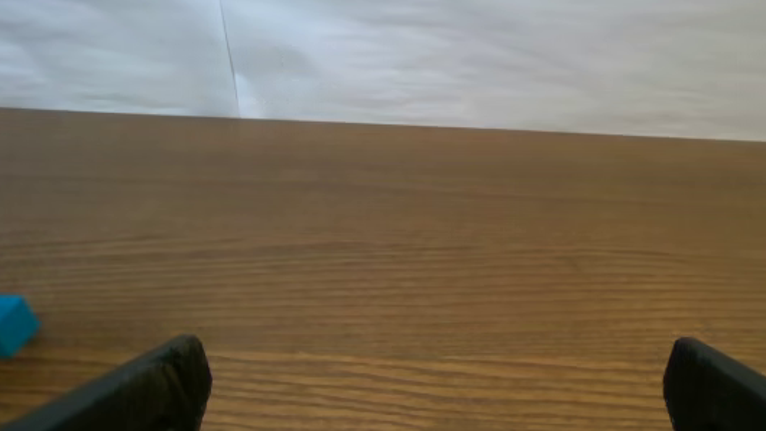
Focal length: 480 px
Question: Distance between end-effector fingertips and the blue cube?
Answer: My estimate: 12.9 in.

